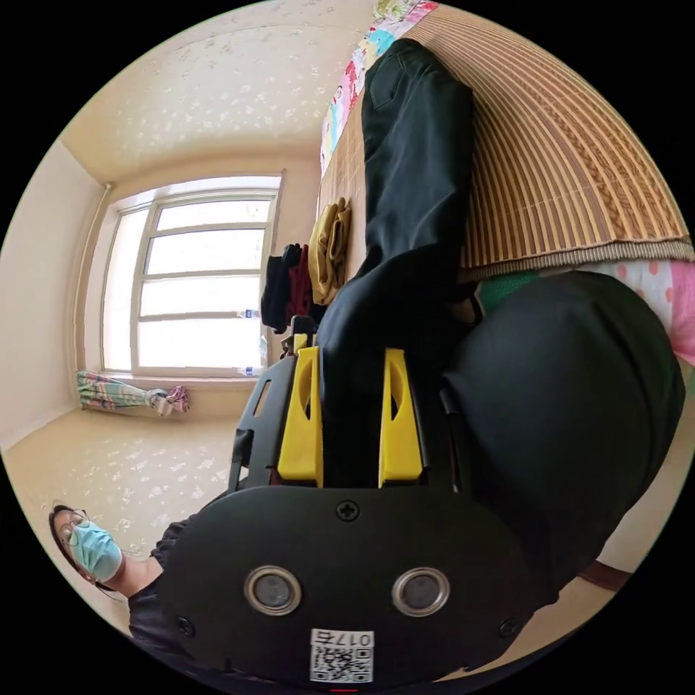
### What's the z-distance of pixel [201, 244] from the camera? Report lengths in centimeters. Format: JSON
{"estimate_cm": 136.1}

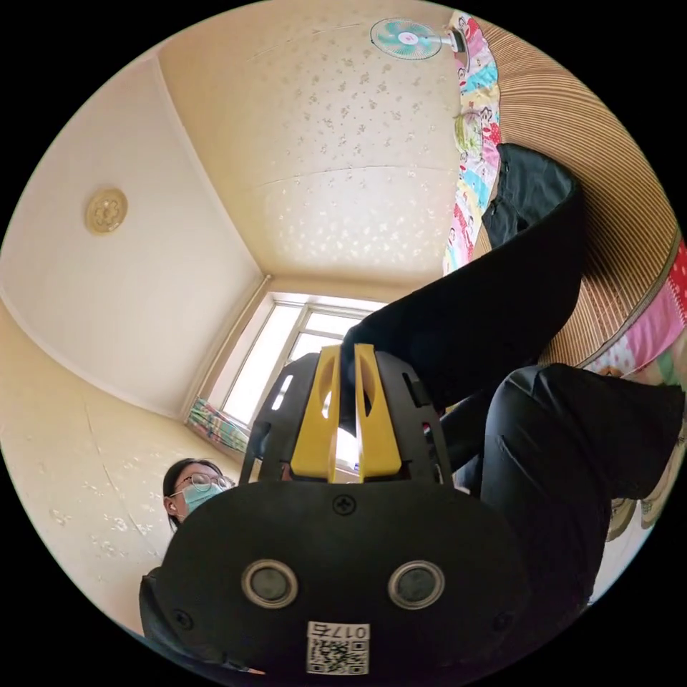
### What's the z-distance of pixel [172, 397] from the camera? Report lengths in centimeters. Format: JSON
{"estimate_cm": 189.6}

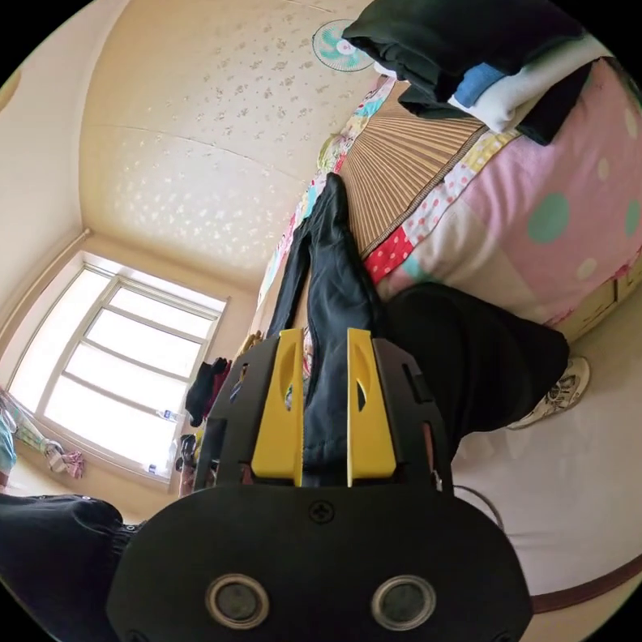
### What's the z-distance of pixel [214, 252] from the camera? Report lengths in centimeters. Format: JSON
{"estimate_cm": 210.5}

